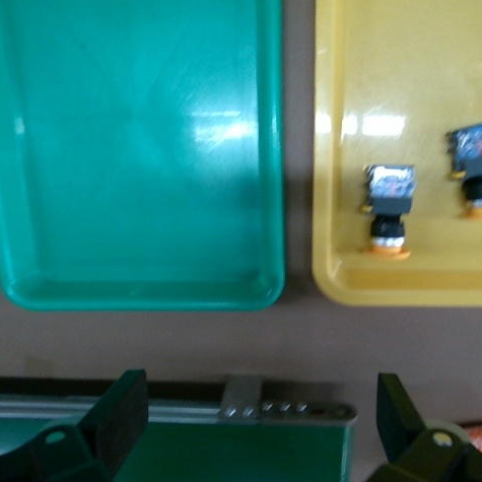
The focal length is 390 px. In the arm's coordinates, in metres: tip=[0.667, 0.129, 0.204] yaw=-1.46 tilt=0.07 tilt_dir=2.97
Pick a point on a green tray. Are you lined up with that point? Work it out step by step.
Green tray: pixel (127, 147)
Where the gripper would land: (281, 270)
Gap right in the picture ≈ -0.133 m
Gap up in the picture ≈ 0.106 m
Picture right, in the arm's axes = (cos(yaw), sin(yaw)) = (cos(-1.46), sin(-1.46)) = (0.111, -0.994)
Picture up, in the arm's axes = (-sin(yaw), cos(yaw)) = (0.994, 0.111)
Move = gap right · picture right + gap up · picture up = -0.133 · (0.111, -0.994) + 0.106 · (0.994, 0.111) = (0.091, 0.144) m
Goal = tip + move = (0.667, 0.129) + (0.091, 0.144) = (0.758, 0.273) m
Distance to move = √(0.091² + 0.144²) = 0.170 m
Lined up (within 0.02 m)? 0.170 ≥ 0.02, so no
